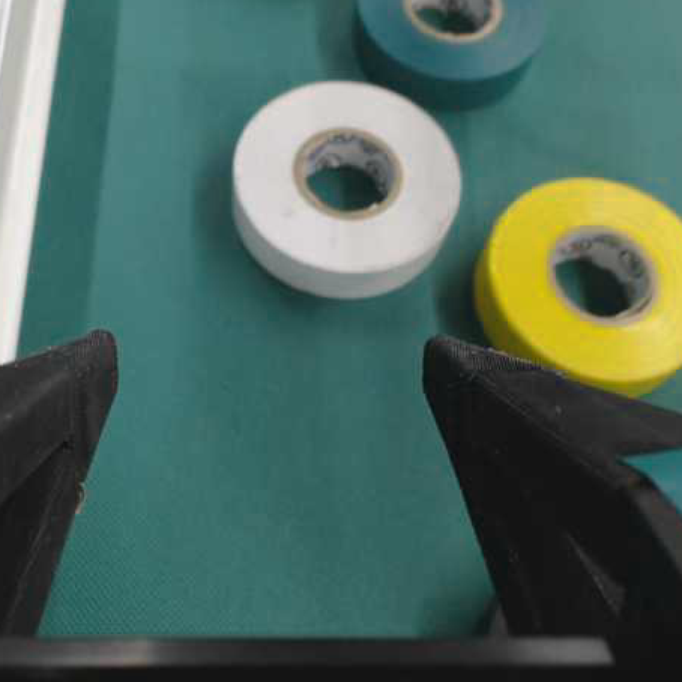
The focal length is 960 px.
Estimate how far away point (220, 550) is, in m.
0.28
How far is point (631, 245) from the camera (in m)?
0.31
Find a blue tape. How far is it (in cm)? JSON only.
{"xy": [436, 69], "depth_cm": 33.4}
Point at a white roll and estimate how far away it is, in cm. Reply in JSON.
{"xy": [329, 253], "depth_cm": 29.1}
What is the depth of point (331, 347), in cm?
30.7
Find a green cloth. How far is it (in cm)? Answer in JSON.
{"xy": [272, 487], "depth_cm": 28.5}
